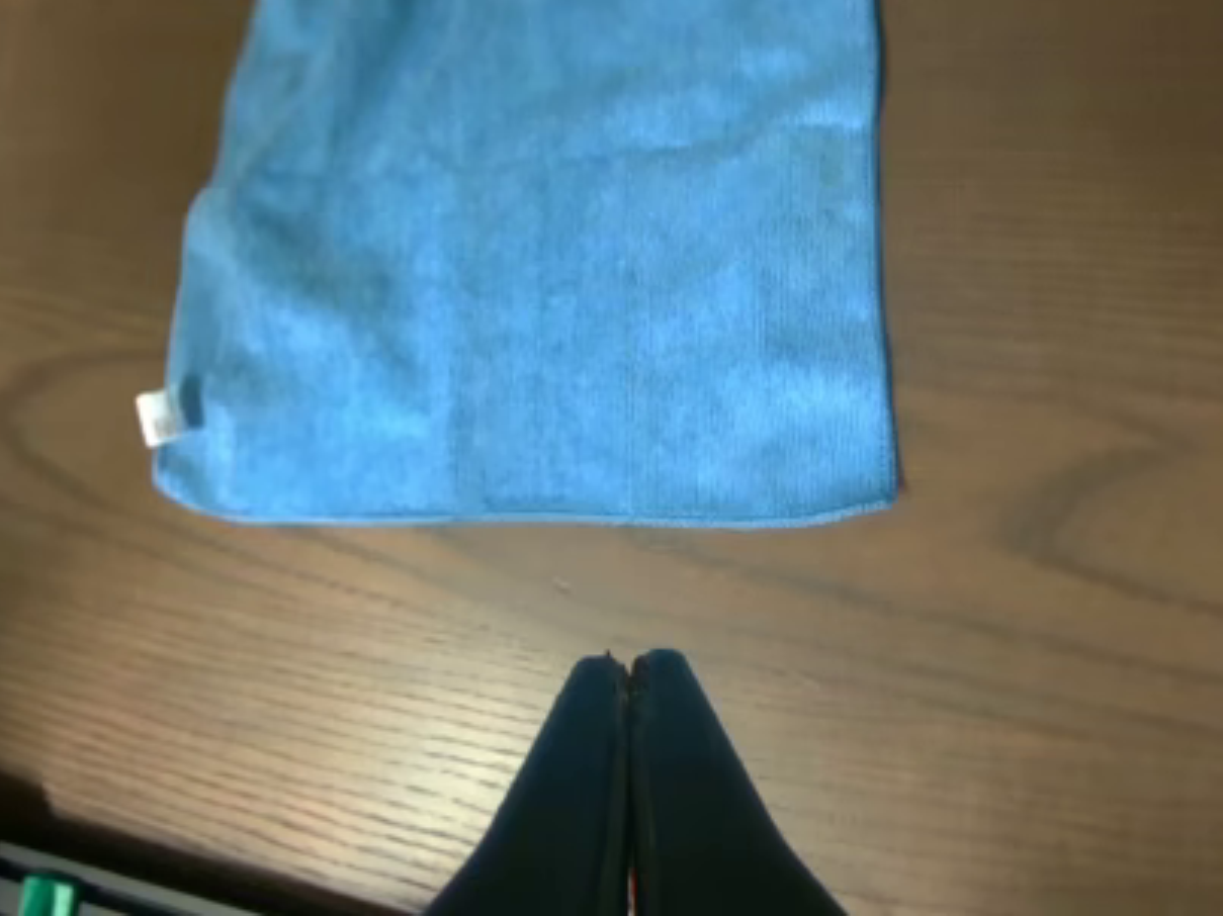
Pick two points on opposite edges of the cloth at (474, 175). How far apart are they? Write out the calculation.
Actual span ≈ 28.3 cm
Opposite edges: (213, 175), (875, 175)
Span in the image = 875 - 213 = 662 px
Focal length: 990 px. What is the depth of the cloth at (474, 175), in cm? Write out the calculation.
Distance = focal length * actual span / span in the image = 990 * 28.3 / 662 = 42.3 cm
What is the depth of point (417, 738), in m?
0.374
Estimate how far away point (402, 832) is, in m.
0.370
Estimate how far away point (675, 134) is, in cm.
38.4
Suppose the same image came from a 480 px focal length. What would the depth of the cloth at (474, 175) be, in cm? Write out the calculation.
Distance = focal length * actual span / span in the image = 480 * 28.3 / 662 = 20.5 cm
